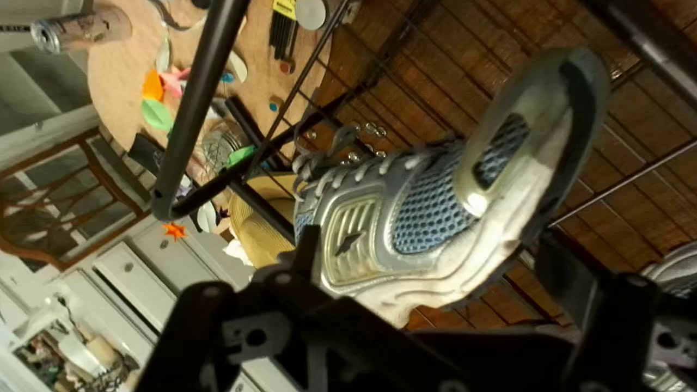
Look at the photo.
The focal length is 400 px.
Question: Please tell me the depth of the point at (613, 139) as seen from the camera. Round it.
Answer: That's 49 cm.

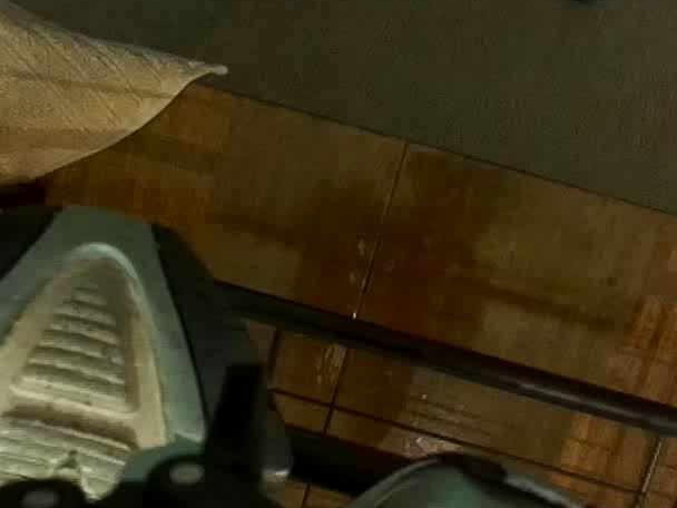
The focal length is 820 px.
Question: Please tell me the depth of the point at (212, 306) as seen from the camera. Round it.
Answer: That's 19 cm.

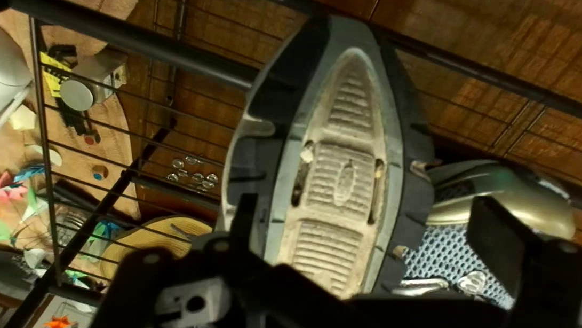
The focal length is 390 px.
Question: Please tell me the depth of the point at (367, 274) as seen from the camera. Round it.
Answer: That's 20 cm.

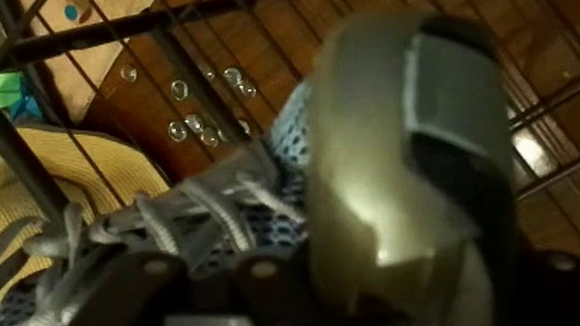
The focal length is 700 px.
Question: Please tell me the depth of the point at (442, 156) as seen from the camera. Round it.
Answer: That's 11 cm.

